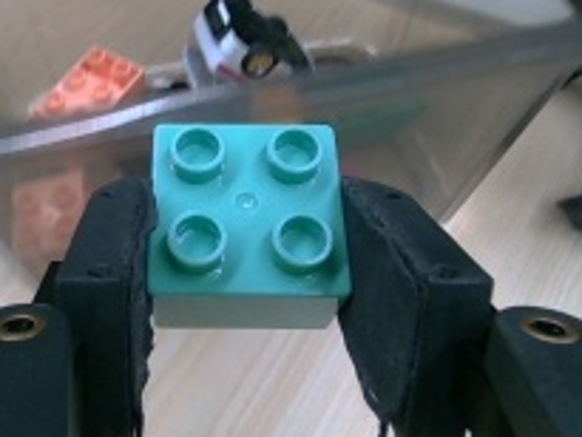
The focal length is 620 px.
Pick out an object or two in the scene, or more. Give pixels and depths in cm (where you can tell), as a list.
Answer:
- orange brick (92, 80): 28.6 cm
- clear bin (259, 106)
- teal brick (245, 225): 9.3 cm

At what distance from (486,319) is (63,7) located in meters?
0.32

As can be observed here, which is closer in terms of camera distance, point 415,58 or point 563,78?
point 415,58

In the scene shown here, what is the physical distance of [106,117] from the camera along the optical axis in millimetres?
144

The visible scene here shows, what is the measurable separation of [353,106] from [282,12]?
22.2 centimetres

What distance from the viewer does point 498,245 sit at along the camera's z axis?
289 millimetres

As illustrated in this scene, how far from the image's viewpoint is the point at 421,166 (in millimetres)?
223

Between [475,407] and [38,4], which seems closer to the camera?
[475,407]

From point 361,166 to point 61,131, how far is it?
0.10 m

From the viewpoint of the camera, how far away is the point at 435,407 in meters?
0.08

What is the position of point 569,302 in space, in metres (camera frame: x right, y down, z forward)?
(0.113, 0.034, 0.277)

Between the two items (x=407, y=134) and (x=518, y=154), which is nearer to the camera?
(x=407, y=134)

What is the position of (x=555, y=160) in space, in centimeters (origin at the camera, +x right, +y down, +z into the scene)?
(12.4, -2.8, 31.8)

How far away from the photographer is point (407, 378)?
75mm

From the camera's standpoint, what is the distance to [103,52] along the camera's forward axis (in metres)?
0.29

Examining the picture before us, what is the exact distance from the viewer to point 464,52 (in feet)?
0.53

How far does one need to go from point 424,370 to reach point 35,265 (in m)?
0.18

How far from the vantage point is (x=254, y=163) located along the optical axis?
0.324 ft
